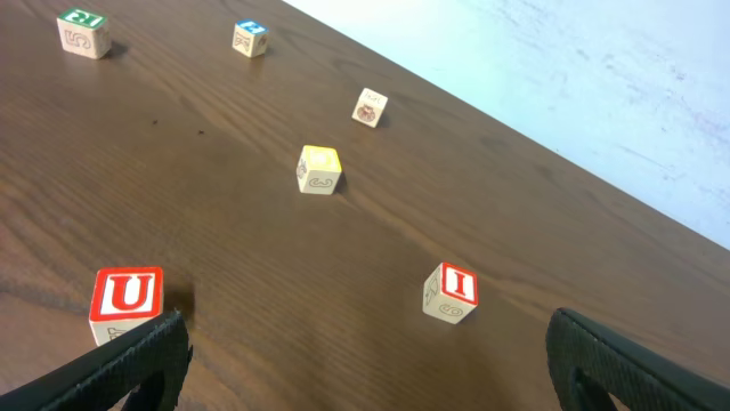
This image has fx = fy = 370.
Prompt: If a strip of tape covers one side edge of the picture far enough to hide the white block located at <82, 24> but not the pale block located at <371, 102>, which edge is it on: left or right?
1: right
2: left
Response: 2

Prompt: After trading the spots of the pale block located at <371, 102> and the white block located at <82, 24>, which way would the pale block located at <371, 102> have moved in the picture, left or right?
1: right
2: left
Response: 2

